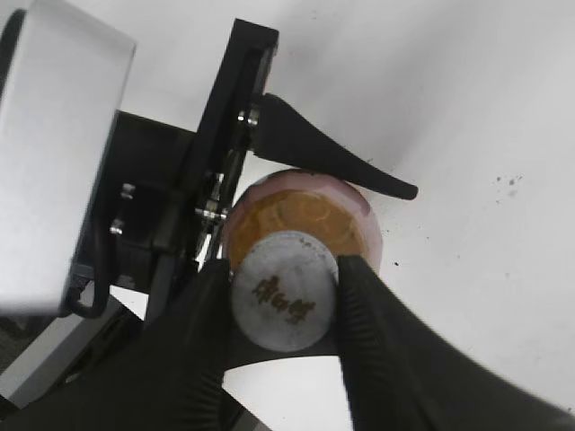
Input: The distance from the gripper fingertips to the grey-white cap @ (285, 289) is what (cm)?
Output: 1.1
